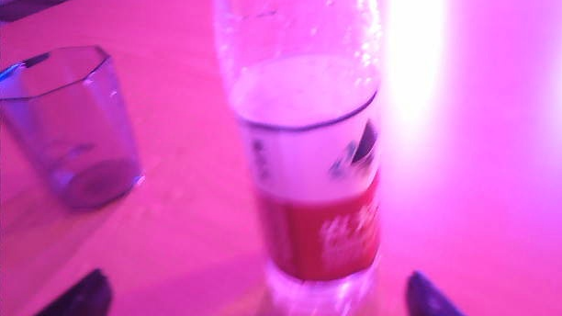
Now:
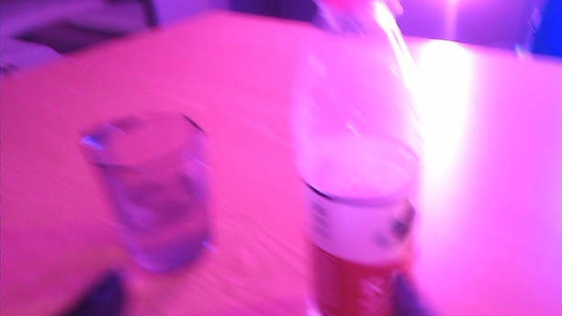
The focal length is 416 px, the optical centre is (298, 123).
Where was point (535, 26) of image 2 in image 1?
out of view
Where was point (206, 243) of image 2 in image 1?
[138, 178]
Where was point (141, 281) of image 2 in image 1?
[70, 218]
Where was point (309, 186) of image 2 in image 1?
moved
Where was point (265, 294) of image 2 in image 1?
[194, 216]
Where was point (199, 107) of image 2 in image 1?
[143, 53]
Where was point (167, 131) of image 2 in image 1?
[77, 64]
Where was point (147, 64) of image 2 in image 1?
[93, 19]
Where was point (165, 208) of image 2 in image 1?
[76, 140]
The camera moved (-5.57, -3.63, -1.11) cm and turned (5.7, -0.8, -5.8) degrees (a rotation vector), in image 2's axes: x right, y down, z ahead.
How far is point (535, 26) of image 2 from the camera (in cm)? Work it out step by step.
In image 1: out of view, so can't triangulate
Depth ≈ 119.0 cm
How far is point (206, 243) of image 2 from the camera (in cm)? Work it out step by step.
In image 1: (138, 178)
Lens distortion: small
Without the rotation = (138, 178) rotated by (-5.7, 0.8, 5.8) degrees = (135, 204)
Disparity in x = 135 - 206 = -71 px
Pixels from centre = 135 - 298 = -163 px
Depth = (focal length × move right - pixels from centre × move ahead) / disparity = (416 × (-5.57) - (-163) × (-1.11)) / (-71) = (-2317.12 - 180.93) / (-71) = -2498.05 / (-71) = 35.2 cm
